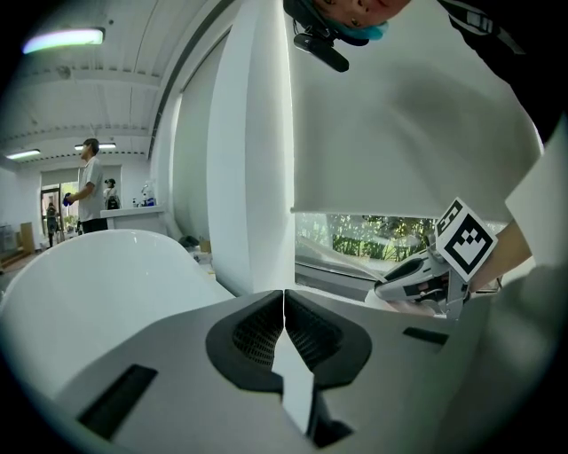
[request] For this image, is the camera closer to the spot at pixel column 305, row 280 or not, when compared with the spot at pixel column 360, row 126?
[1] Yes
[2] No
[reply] [2] No
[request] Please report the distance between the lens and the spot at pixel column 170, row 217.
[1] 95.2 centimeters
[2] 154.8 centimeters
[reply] [1] 95.2 centimeters
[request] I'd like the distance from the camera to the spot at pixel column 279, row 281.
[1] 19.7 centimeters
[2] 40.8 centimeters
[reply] [2] 40.8 centimeters
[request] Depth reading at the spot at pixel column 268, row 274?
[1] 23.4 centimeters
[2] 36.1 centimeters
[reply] [2] 36.1 centimeters
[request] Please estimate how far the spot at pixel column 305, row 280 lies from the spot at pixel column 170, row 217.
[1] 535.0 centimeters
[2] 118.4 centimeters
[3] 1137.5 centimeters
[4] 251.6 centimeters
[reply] [2] 118.4 centimeters
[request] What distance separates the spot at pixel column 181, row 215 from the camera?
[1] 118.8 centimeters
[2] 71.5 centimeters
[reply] [1] 118.8 centimeters
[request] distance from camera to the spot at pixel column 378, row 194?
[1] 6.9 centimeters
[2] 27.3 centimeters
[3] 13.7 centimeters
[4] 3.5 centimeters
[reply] [2] 27.3 centimeters
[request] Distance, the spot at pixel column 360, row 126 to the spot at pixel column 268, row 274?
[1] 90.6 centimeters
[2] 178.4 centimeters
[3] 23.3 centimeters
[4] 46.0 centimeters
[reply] [4] 46.0 centimeters
